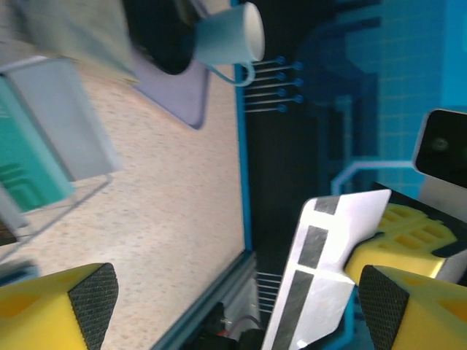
- Is the tool tip left of the white mug at (226, 33)? Return a boolean.
- false
- move needed by the fingertips to reach the grey tray at (66, 117), gripper frame
Report lengths in m. Reply in plain English.
- Relative to the gripper's fingertips, the grey tray at (66, 117) is positioned 0.12 m to the left, 0.02 m up and 0.12 m forward.
- How far must you still advance to be level with the white mug at (226, 33) in m? Reply in plain English.
- The axial distance from the jaws to the white mug at (226, 33) is 0.41 m.
